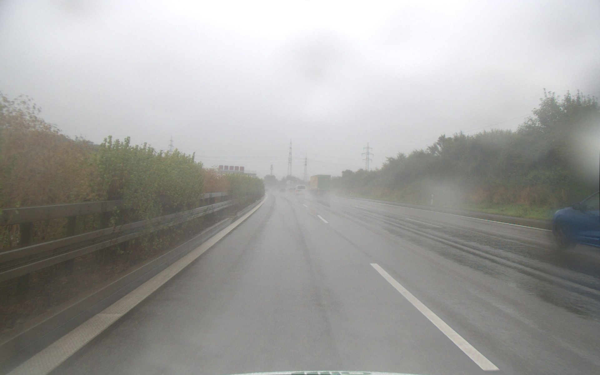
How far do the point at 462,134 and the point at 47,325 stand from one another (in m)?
57.0

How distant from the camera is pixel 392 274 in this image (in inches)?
348

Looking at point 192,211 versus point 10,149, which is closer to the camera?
point 10,149

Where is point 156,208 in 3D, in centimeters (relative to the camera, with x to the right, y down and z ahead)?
(-325, 50, 1108)

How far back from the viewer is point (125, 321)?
5808 mm

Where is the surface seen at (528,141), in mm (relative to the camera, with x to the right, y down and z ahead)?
(19097, -3514, 43094)

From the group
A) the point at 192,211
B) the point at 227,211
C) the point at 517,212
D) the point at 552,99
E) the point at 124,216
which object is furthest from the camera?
the point at 552,99

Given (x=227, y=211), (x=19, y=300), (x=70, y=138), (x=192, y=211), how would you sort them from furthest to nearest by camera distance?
(x=227, y=211) > (x=192, y=211) > (x=70, y=138) > (x=19, y=300)

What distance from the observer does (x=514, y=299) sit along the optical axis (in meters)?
6.98

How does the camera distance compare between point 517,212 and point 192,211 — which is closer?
point 192,211

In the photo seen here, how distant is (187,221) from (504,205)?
3045 cm

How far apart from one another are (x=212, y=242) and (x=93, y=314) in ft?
26.5

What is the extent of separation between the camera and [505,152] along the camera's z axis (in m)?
46.1

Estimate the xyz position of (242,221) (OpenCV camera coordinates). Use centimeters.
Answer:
(-271, 154, 2186)

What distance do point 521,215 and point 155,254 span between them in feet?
83.8

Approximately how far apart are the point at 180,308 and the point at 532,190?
114 feet

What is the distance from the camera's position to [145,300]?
657cm

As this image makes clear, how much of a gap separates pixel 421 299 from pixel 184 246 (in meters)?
6.59

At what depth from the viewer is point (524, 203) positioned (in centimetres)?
3635

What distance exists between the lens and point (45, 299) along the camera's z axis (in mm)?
5917

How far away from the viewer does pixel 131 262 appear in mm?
8739

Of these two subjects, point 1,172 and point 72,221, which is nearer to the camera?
point 1,172

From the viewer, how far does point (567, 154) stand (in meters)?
35.6
